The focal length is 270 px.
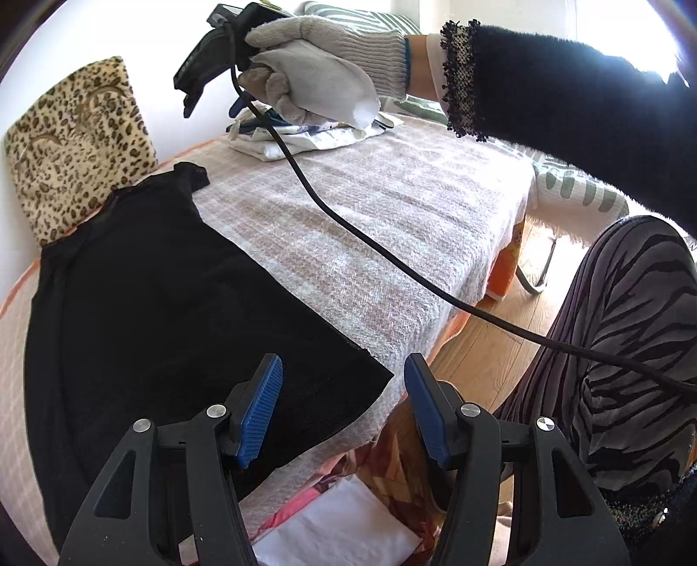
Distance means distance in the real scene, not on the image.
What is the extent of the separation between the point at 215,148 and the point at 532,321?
0.859 meters

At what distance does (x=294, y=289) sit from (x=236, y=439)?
12.9 cm

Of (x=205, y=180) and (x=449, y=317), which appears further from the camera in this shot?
(x=205, y=180)

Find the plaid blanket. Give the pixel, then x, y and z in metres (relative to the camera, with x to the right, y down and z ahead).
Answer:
[393,208], at (0.048, -0.078, 0.249)

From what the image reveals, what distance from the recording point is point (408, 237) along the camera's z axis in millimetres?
220

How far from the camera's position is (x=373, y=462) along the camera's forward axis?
1.276ft

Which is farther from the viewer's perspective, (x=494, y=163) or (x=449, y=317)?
(x=494, y=163)

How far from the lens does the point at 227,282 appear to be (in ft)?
0.581

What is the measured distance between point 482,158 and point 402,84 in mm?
277

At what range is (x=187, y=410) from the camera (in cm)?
12.0

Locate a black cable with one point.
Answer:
(348, 225)

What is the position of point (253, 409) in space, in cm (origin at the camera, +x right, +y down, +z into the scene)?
(-2.9, 3.9, 7.7)

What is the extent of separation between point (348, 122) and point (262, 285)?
14.7 cm

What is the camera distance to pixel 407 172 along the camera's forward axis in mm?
305

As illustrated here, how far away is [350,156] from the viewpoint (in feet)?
1.116

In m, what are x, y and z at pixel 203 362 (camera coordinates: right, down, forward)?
(-0.083, 0.044, 0.140)

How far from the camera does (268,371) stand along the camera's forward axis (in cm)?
10.0

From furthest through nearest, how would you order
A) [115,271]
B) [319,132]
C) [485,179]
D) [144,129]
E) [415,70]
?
1. [144,129]
2. [319,132]
3. [485,179]
4. [115,271]
5. [415,70]

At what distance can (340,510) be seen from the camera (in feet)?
1.085
